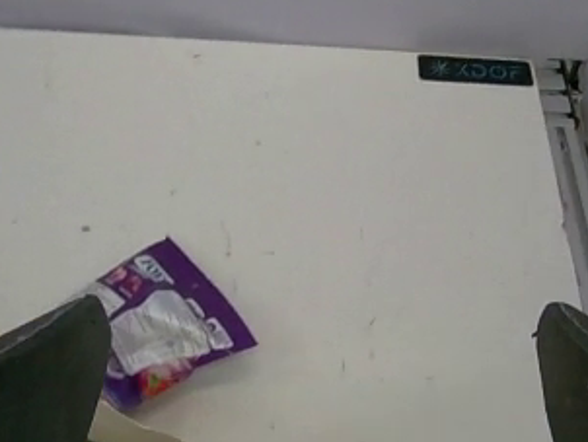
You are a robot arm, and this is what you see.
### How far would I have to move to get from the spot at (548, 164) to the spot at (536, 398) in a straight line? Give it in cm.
22.2

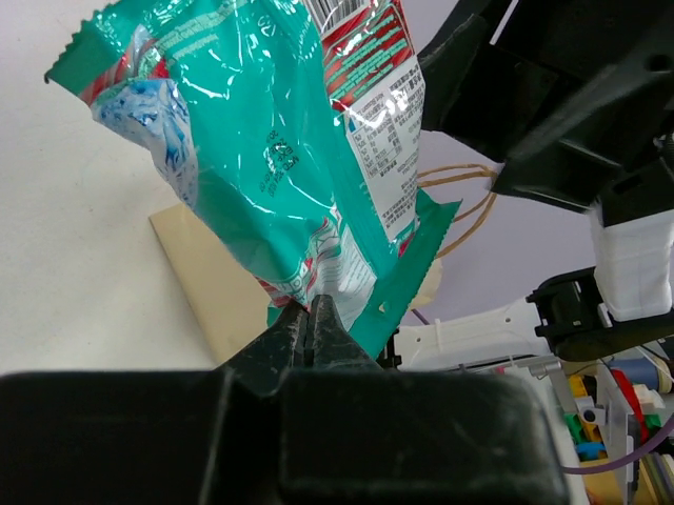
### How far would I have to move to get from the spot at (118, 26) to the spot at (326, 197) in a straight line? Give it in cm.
6.8

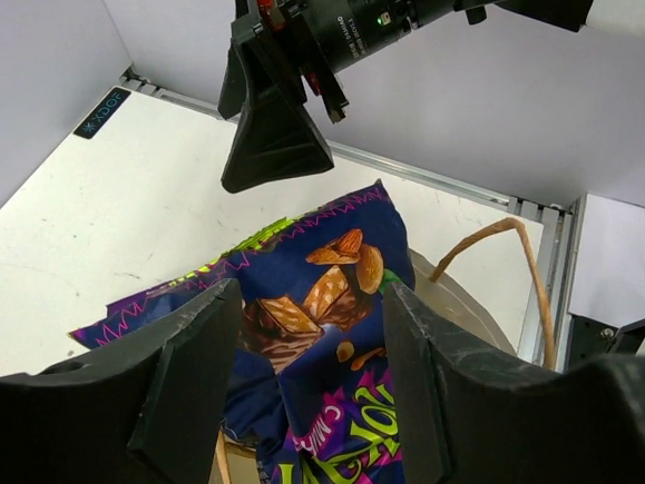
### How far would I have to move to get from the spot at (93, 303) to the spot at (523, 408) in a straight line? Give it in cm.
58.0

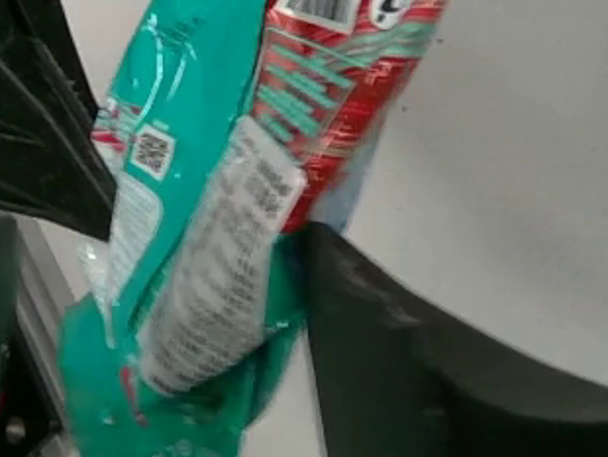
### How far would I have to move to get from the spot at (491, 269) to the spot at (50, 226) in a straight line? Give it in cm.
37.7

